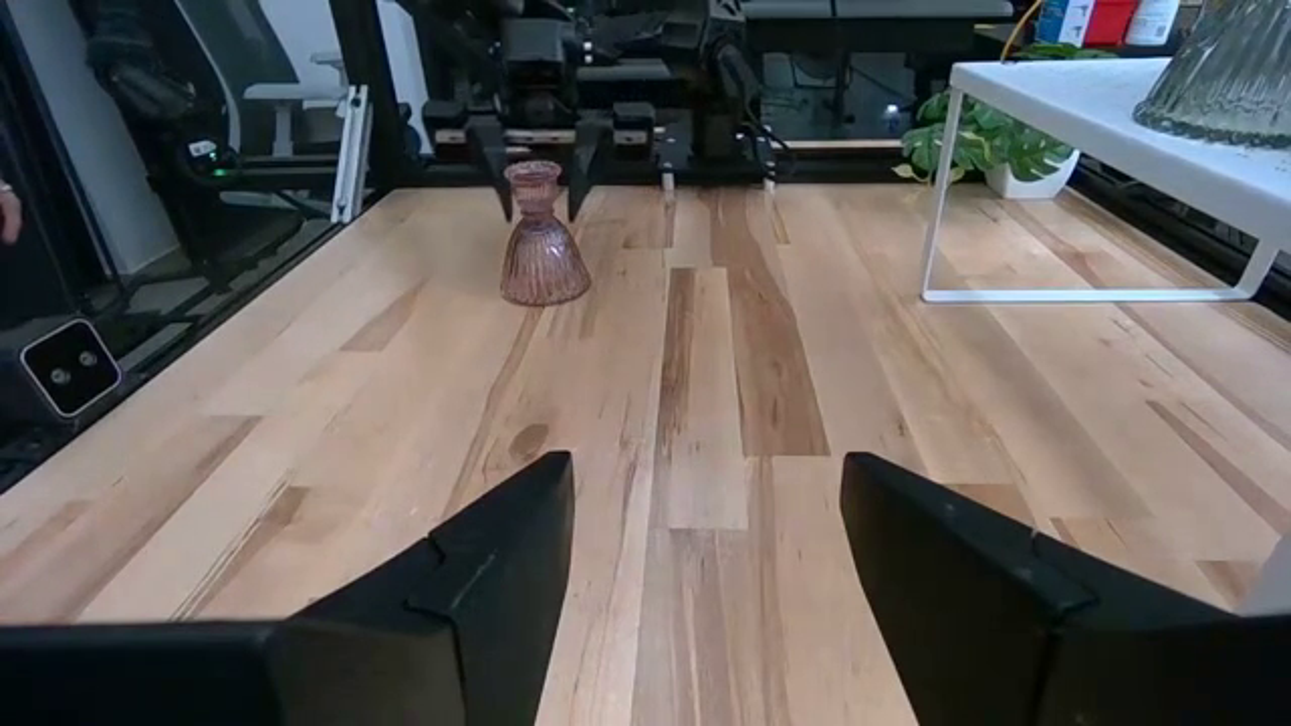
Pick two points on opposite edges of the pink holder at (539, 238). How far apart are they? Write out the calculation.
Actual size ≈ 10.0 cm
Edge pixels: (545, 162), (545, 305)
Size in pixels = 305 − 162 = 143 px
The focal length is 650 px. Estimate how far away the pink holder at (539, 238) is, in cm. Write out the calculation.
Distance = focal length × actual size / size in pixels = 650 × 10.0 / 143 = 45.5 cm
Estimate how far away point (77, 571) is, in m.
0.274
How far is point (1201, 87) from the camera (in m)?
0.225
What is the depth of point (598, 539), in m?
0.287
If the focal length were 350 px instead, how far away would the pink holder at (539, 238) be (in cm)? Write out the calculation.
Distance = focal length × actual size / size in pixels = 350 × 10.0 / 143 = 24.5 cm
